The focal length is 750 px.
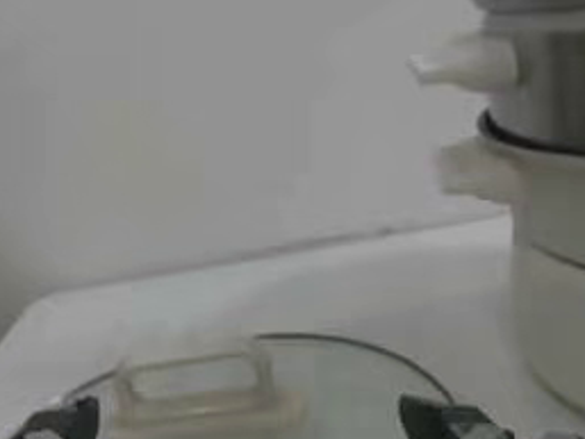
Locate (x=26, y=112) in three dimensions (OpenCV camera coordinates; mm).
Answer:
(-258, -104, 703)

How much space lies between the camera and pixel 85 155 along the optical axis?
71.7 centimetres

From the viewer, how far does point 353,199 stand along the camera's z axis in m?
0.74

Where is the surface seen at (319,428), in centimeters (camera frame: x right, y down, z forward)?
(1.5, 12.1, 43.6)

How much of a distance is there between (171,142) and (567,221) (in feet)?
1.42

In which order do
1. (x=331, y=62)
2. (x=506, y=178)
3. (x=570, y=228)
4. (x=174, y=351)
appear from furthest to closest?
(x=331, y=62), (x=174, y=351), (x=506, y=178), (x=570, y=228)

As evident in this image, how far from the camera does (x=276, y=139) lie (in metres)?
0.72

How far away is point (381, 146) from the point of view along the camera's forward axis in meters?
0.72

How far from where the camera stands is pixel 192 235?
2.436ft

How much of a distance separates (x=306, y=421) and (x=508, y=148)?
193mm

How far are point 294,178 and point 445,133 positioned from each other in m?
0.15

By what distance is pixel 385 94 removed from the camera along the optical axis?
0.71 meters

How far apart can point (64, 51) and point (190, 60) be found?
0.12 meters

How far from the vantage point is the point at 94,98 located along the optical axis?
0.70 meters

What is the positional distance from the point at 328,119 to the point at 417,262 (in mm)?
160

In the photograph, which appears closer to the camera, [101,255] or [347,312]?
[347,312]

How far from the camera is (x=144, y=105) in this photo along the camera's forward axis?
70.5 cm

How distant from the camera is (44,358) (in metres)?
0.60

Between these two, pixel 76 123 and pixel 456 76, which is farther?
pixel 76 123

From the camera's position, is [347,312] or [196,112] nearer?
[347,312]

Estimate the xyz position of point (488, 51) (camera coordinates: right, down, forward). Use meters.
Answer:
(0.096, -0.083, 0.384)

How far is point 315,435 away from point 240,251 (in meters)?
0.34

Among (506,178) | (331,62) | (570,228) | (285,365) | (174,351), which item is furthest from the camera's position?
(331,62)
